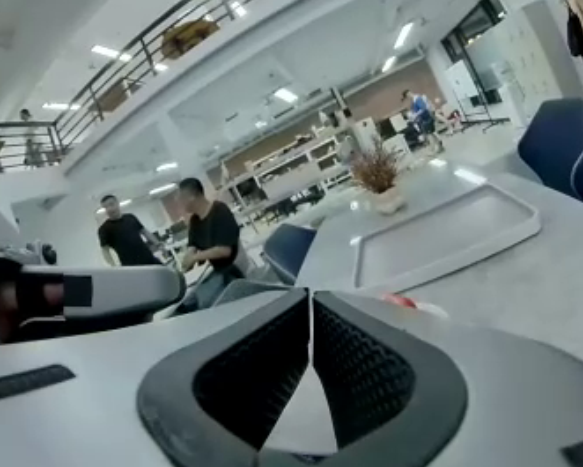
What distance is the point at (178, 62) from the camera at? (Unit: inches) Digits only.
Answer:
102.5
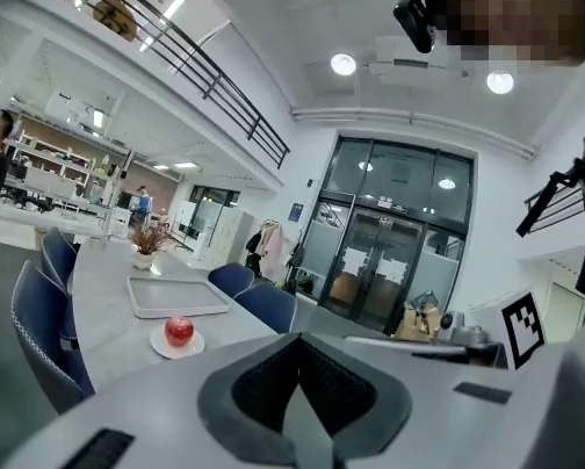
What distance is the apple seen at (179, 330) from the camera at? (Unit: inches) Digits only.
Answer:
14.4
